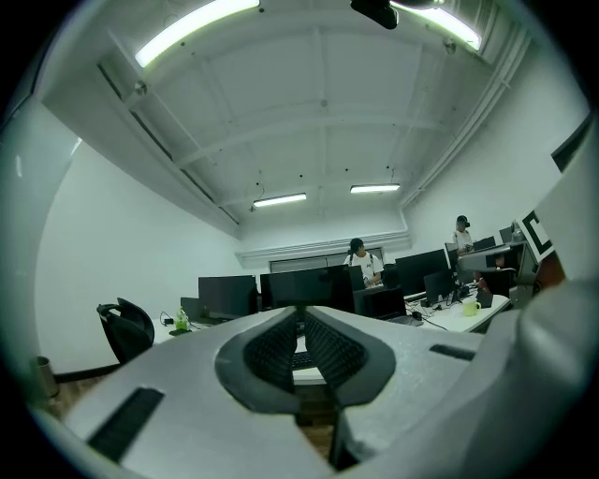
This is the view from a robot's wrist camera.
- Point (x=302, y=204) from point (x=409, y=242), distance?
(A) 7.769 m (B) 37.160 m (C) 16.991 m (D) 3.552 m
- (D) 3.552 m
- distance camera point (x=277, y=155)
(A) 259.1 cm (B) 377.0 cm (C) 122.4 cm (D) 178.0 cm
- (A) 259.1 cm
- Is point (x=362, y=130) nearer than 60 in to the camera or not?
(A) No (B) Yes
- (A) No
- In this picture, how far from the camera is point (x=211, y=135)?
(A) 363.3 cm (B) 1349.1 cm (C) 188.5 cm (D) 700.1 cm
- (C) 188.5 cm
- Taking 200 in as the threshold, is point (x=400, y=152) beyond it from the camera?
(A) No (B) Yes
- (A) No
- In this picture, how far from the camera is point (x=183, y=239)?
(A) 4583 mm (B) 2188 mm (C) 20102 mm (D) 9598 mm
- (B) 2188 mm
